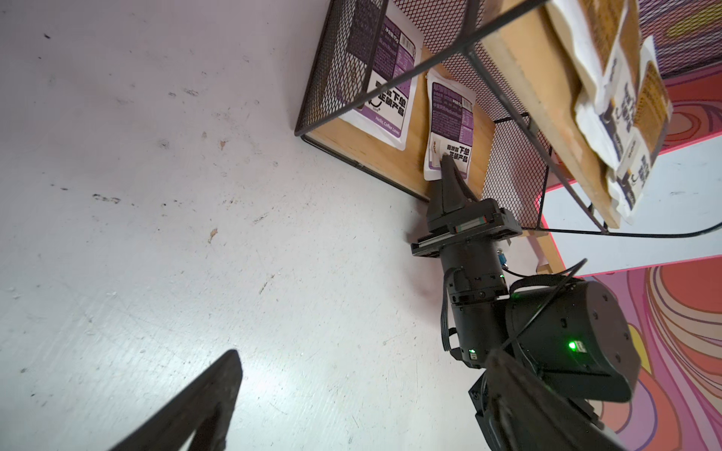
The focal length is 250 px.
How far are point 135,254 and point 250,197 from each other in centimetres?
7.8

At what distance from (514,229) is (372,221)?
0.138 meters

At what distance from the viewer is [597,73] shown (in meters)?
0.126

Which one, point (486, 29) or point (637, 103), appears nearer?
point (486, 29)

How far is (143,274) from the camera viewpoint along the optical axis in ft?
0.539

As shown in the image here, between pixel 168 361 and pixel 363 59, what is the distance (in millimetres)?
268

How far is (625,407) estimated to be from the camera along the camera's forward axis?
0.561 m

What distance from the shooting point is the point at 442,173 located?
298mm

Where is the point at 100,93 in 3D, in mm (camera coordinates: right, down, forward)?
(-154, -71, 148)

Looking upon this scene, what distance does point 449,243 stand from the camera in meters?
0.264

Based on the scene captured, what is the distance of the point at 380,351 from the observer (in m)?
0.294

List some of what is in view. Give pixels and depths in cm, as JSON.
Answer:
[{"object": "shelf", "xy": [416, 125], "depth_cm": 28.6}, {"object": "purple pouch", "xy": [449, 113], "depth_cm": 30.8}]

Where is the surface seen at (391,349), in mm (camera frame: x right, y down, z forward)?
(35, 144, 305)

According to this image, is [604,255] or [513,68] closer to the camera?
[513,68]

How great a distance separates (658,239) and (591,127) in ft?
1.538

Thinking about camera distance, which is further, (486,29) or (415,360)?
(415,360)

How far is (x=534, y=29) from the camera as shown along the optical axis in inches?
4.15

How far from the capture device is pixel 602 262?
1.629 feet
